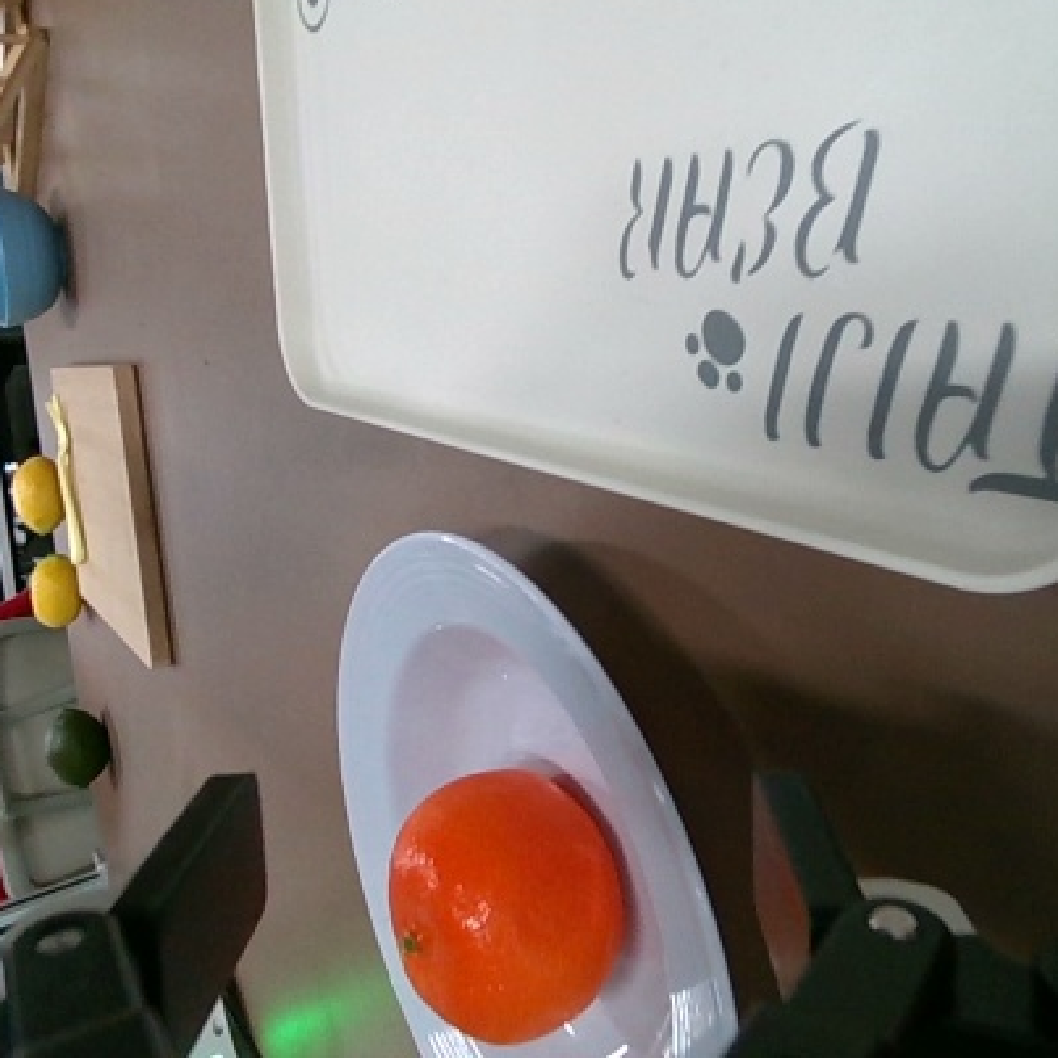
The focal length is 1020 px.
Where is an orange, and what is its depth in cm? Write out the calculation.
Location: (507, 914)
Opposite edges: (398, 941), (617, 868)
Apparent size = √((617 - 398)² + (941 - 868)²) = 231 px
True size ≈ 6.6 cm
Depth = focal length · true size / apparent size = 1020 · 6.6 / 231 = 29.1 cm
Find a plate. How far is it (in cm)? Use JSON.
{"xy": [468, 676], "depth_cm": 34.4}
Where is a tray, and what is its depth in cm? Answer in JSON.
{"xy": [731, 150], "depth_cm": 23.0}
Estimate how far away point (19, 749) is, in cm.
148.7
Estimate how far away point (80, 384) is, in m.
0.89
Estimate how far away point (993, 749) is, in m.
0.20
